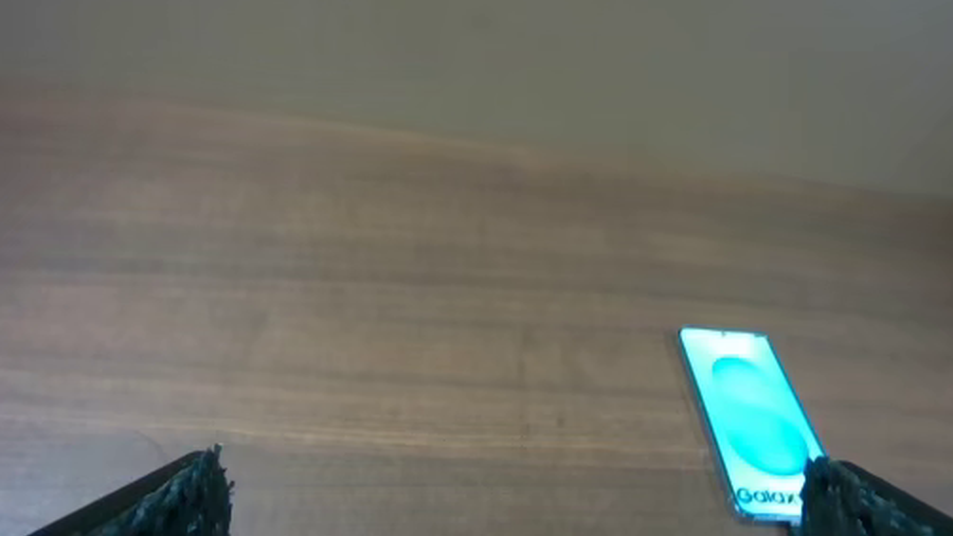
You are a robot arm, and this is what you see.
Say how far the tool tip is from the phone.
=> around 12.6 inches
